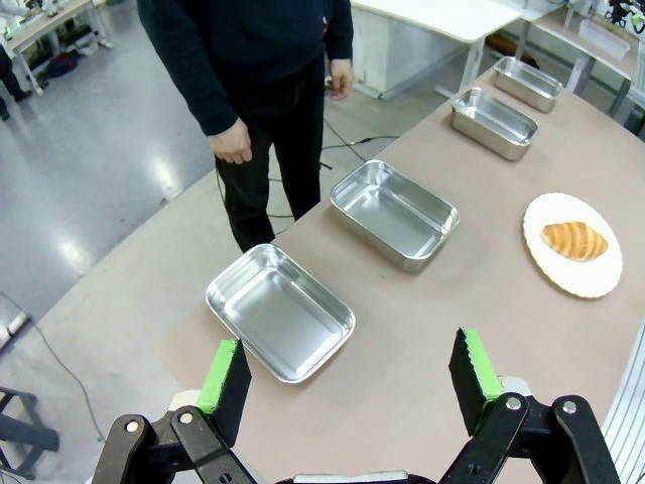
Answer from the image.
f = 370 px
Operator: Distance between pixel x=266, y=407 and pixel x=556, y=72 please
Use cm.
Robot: 372.4
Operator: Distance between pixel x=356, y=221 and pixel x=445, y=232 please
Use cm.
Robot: 14.3
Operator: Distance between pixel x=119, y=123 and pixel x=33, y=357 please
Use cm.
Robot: 170.9
